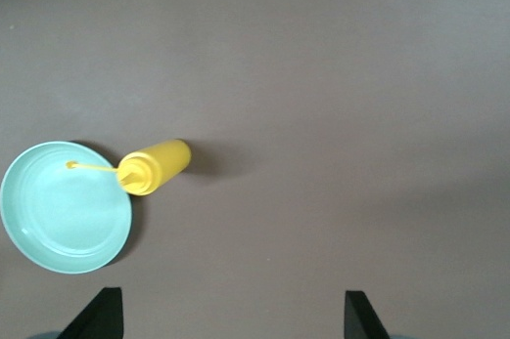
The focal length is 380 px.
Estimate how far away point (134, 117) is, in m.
0.536
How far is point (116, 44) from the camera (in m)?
0.522
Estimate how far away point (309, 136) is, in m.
0.520
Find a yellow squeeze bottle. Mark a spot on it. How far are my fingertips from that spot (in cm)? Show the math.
Where the fingertips would meet: pixel (236, 298), depth: about 16.4 cm
Yellow squeeze bottle: pixel (157, 167), depth: about 41.8 cm
Forward = object depth - fingertip depth = 41.8 - 16.4 = 25.4 cm
Right of the fingertips: about -10.5 cm
Down from the fingertips: about -5.2 cm
Total distance = sqrt(forward^2 + right^2 + down^2) = sqrt(25.4^2 + (-10.5)^2 + (-5.2)^2) = 28.0 cm
